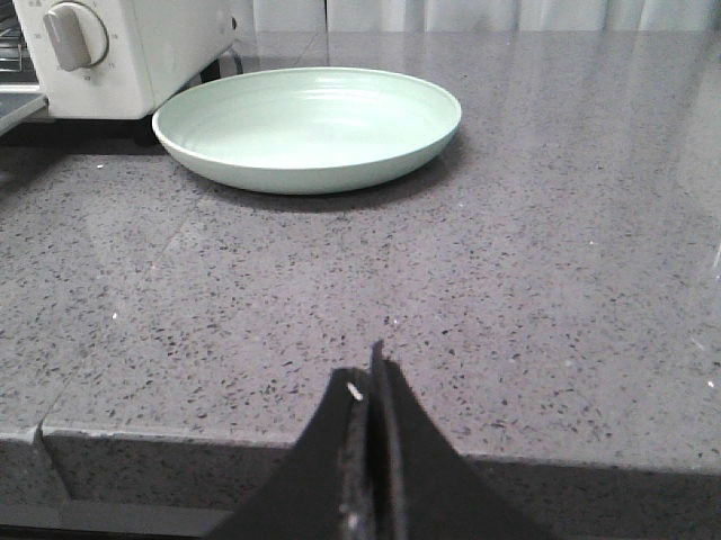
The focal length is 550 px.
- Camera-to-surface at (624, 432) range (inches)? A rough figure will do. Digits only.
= 7
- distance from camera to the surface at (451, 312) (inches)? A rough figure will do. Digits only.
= 9
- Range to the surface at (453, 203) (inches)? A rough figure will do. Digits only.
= 12
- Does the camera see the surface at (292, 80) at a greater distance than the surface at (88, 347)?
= yes
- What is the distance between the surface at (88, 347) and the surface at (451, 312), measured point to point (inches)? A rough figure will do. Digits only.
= 6
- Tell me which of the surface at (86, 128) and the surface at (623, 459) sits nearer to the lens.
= surface at (623, 459)
